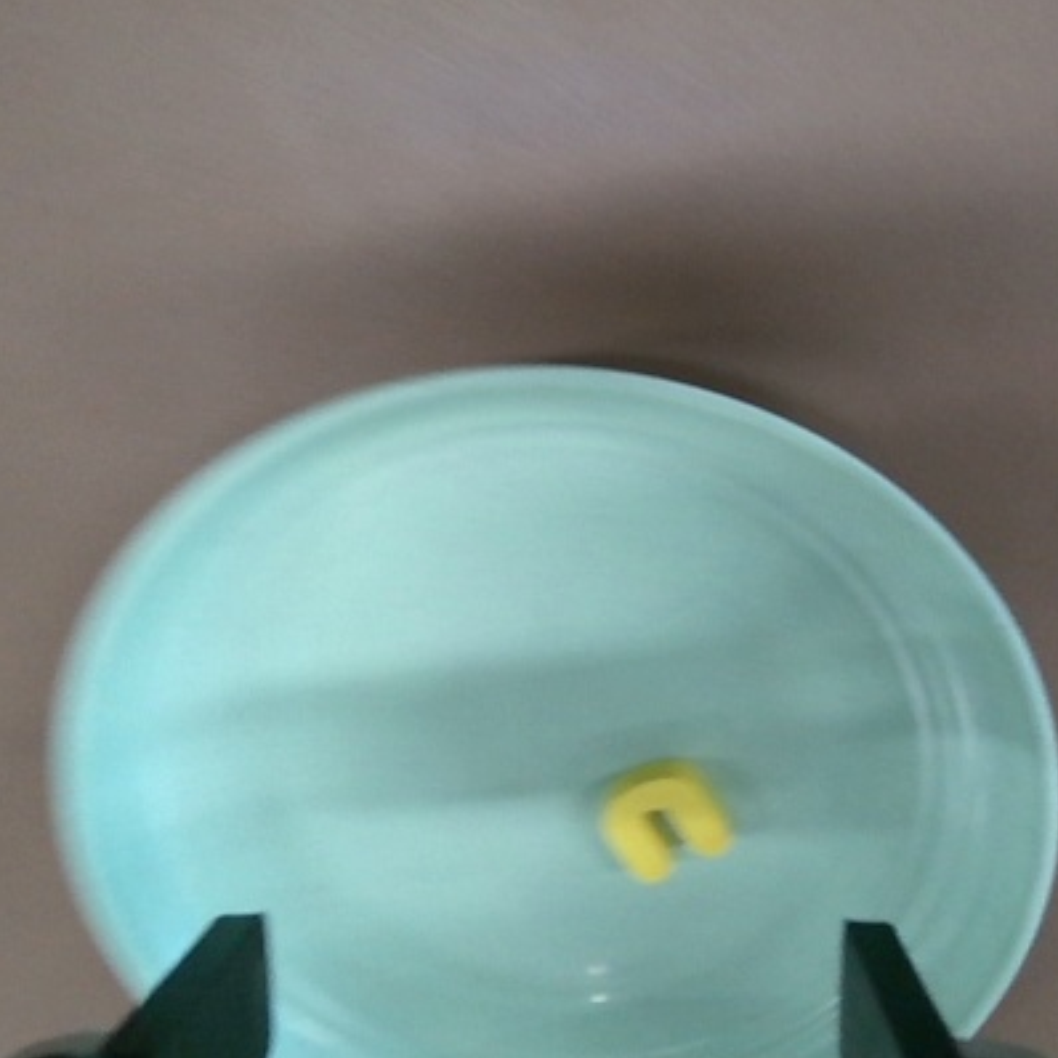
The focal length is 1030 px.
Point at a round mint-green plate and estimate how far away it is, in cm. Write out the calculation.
Position in the image: (365, 681)
Edges: (57, 732), (1057, 832)
Size in pixels = √((1057 − 57)² + (832 − 732)²) = 1005 px
True size ≈ 19.3 cm
Distance = focal length × true size / size in pixels = 1030 × 19.3 / 1005 = 19.8 cm
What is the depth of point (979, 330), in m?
0.188
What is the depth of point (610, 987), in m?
0.246
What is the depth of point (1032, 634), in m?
0.212
